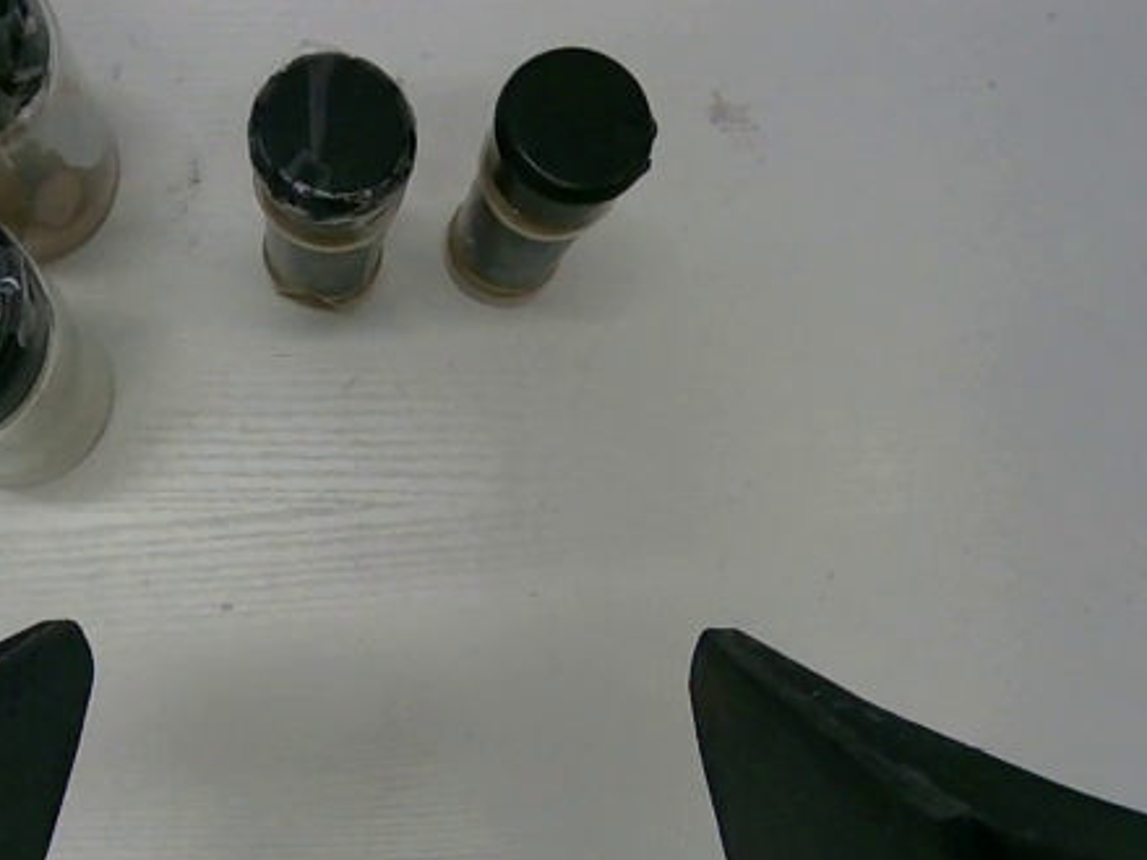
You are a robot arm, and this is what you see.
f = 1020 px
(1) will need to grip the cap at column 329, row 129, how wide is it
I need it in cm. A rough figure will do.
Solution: 4 cm
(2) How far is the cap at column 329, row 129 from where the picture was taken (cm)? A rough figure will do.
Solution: 24 cm
